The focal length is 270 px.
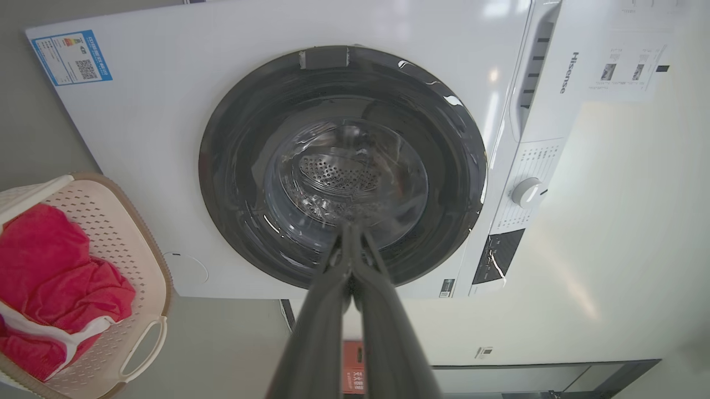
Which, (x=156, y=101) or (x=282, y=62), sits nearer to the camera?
(x=282, y=62)

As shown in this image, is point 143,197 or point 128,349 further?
point 143,197

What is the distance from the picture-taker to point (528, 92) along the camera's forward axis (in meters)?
0.389

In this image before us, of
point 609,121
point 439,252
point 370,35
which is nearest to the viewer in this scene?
point 370,35

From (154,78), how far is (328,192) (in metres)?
0.329

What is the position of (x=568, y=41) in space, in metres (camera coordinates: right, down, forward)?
(0.291, -0.203, 0.351)

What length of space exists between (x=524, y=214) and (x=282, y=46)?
51.6 cm

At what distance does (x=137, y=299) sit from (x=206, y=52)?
0.444 metres

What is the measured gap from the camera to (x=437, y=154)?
0.429 metres

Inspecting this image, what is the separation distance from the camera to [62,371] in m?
0.367

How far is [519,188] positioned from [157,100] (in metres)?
0.614

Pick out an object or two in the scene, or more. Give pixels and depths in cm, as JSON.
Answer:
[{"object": "basket", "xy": [120, 238], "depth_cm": 43.7}, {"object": "washing machine", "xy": [166, 111], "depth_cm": 41.4}]

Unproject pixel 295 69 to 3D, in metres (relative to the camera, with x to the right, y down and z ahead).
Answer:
(-0.074, -0.160, 0.353)

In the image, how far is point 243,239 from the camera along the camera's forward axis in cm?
53.1

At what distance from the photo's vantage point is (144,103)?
41.0cm

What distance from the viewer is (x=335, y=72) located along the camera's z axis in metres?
0.355

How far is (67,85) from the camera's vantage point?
0.399 meters

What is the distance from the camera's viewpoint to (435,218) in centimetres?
50.0
